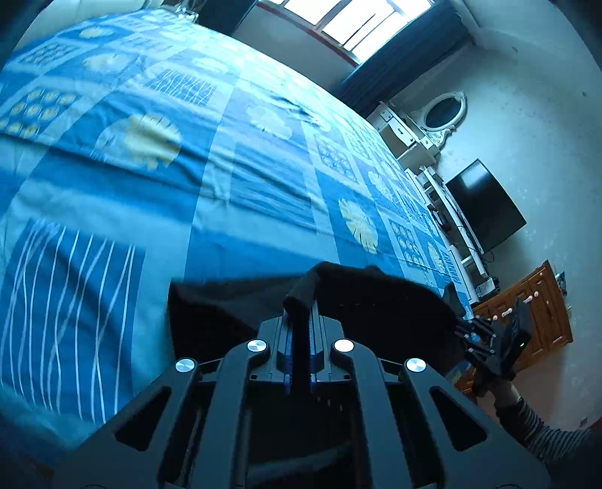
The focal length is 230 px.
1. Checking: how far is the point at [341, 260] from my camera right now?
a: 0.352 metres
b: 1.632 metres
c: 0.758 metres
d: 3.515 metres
a
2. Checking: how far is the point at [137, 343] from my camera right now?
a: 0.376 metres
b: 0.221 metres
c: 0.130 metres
c
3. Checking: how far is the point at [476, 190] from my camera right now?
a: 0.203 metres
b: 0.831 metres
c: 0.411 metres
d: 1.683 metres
d
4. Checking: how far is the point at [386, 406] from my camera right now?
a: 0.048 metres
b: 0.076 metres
a
